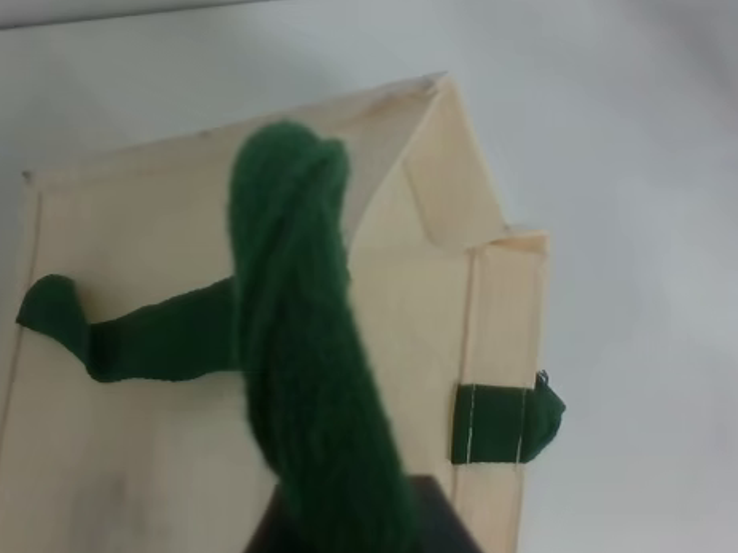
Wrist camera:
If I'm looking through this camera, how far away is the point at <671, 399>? 511 mm.
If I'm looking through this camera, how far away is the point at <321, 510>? 96 mm.
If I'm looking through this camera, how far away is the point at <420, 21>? 529 mm.
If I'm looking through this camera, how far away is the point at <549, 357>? 501 mm.
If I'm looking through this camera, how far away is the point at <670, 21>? 565 mm.
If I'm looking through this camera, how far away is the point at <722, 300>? 532 mm.
